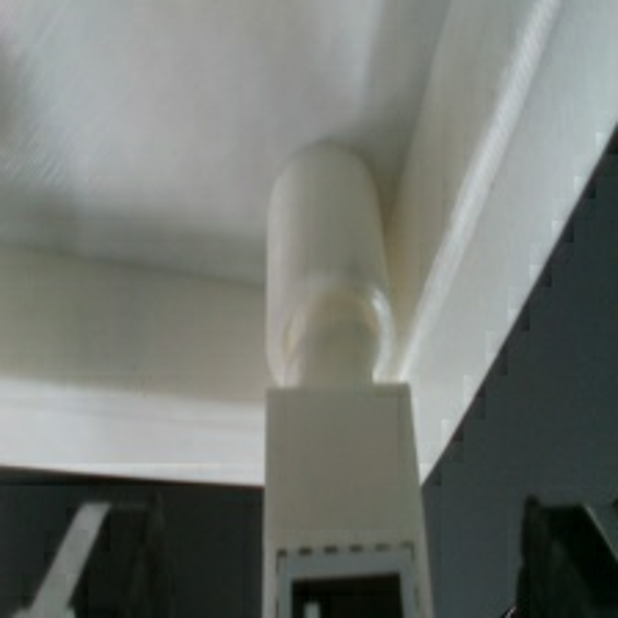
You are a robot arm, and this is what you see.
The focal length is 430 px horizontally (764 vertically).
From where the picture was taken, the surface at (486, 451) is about 205 millimetres away.
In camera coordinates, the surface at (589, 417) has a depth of 198 millimetres.
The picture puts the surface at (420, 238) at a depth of 109 millimetres.
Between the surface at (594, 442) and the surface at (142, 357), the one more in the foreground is the surface at (142, 357).
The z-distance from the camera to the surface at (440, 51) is 105 millimetres.
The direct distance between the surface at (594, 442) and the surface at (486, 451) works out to 53 millimetres.
